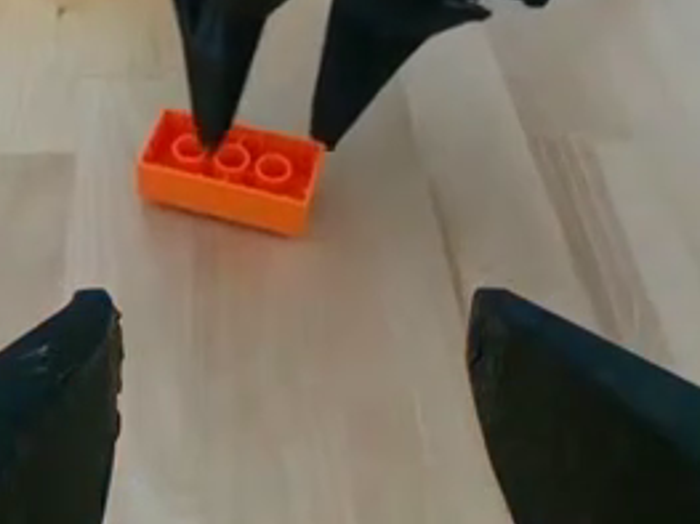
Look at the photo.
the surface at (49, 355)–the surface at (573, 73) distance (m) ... 0.356
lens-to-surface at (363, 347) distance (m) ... 0.299
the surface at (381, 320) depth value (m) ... 0.306
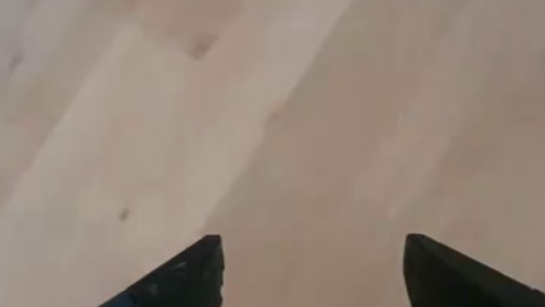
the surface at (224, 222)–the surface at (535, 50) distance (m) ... 0.175
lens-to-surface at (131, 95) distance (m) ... 0.222
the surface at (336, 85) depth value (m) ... 0.217
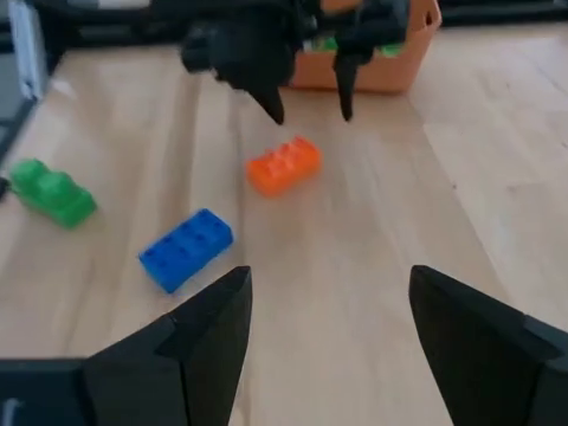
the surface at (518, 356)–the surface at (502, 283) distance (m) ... 0.247
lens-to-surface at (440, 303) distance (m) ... 0.086
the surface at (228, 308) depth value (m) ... 0.081
